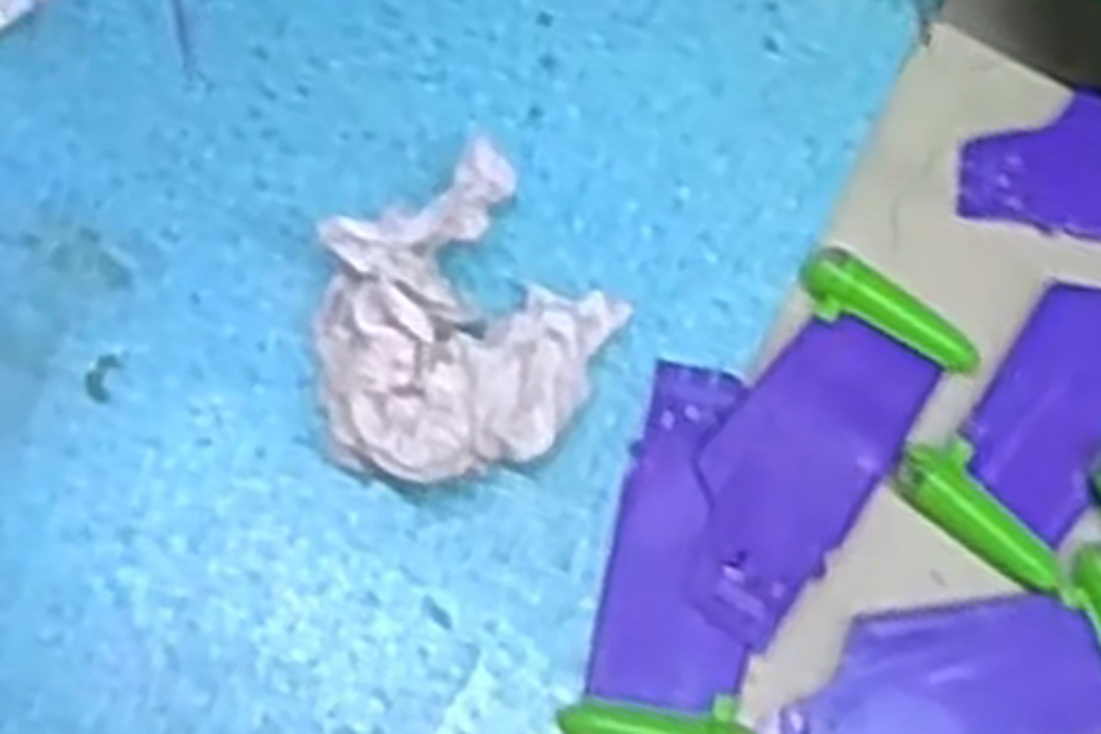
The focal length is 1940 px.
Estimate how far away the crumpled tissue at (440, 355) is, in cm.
44.8
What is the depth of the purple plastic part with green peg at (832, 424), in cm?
45.0
